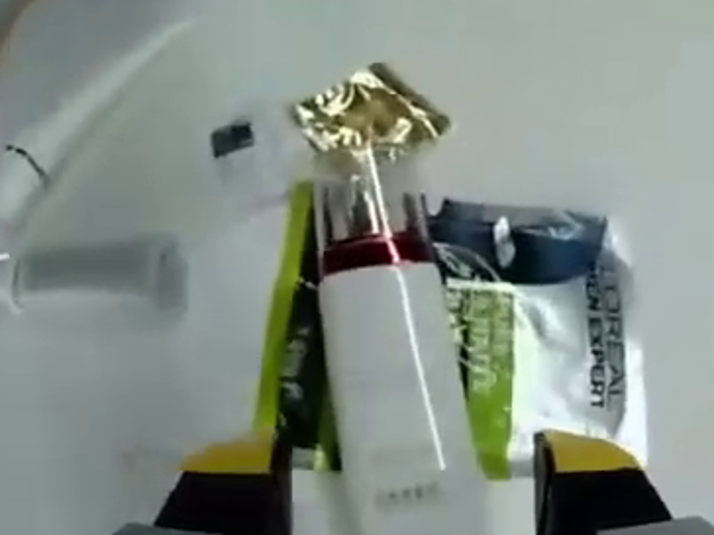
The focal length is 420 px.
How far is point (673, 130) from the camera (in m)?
0.240
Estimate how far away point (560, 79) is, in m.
0.243
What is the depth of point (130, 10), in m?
0.252
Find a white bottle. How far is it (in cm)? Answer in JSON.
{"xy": [414, 486], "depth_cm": 10.6}
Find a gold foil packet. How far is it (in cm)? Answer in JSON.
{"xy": [371, 112], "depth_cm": 20.9}
